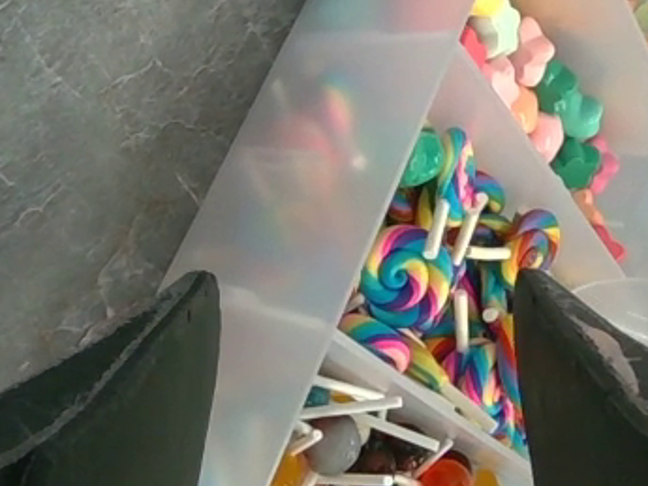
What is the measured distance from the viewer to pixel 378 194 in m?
0.165

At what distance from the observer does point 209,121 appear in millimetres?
203

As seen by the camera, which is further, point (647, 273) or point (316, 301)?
point (647, 273)

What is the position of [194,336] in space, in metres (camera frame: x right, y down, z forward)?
(-0.020, 0.014, 0.128)

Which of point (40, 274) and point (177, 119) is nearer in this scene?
point (40, 274)

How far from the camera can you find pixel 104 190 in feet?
0.606

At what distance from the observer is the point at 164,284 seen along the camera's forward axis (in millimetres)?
196

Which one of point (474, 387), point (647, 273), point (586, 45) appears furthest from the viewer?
point (647, 273)

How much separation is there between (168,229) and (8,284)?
40 mm

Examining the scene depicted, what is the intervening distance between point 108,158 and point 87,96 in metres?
0.015

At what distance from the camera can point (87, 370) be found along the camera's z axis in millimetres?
99

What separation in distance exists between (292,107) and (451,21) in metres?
0.044

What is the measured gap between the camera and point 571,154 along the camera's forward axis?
30.9cm

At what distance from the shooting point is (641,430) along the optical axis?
0.077 metres

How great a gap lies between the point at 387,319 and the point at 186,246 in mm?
53

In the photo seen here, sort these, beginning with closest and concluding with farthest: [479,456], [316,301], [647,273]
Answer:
[316,301] < [479,456] < [647,273]

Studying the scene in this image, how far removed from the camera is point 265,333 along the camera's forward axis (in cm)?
16.5

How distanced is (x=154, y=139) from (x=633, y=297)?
146mm

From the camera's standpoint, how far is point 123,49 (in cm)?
18.3

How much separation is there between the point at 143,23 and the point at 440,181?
84mm

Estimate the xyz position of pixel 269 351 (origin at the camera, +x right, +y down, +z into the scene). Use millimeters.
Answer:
(-10, 21, 162)

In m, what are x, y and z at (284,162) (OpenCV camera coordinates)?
(-0.009, -0.019, 0.188)

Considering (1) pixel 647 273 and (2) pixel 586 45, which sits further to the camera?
(1) pixel 647 273
